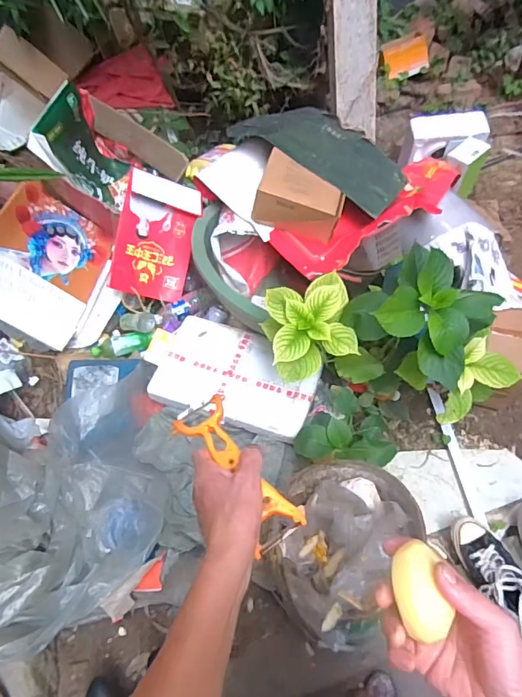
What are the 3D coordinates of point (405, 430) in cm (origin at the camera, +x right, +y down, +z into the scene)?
(39.6, 22.4, 128.7)

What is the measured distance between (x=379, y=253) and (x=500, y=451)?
62.9cm

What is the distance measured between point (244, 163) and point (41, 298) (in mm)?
730

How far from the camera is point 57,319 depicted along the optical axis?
1.428m

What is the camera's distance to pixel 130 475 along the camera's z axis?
122.6 centimetres

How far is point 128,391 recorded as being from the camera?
1.261 m

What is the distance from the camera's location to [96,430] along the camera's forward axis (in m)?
1.233

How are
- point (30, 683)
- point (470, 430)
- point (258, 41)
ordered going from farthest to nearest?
point (258, 41) > point (470, 430) > point (30, 683)

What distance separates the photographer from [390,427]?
1288mm

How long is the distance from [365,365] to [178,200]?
754 mm

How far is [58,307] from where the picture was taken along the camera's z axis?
1429 millimetres

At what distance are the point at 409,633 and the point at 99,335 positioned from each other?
1.298m

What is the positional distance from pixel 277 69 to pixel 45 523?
1.517 metres

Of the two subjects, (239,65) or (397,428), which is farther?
(239,65)

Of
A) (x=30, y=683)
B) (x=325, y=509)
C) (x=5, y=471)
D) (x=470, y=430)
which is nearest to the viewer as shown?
(x=325, y=509)

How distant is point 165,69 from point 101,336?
906mm

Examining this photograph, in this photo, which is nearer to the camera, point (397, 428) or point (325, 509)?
point (325, 509)

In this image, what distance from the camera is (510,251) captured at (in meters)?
1.618

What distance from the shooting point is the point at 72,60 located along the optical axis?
1578 mm

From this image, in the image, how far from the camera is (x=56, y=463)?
1.220 meters

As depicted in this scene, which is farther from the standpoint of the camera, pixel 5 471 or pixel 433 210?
pixel 433 210

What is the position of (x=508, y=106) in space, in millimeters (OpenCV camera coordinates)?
(1003, -982, 1904)

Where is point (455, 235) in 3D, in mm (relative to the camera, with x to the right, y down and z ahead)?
(562, -327, 1358)
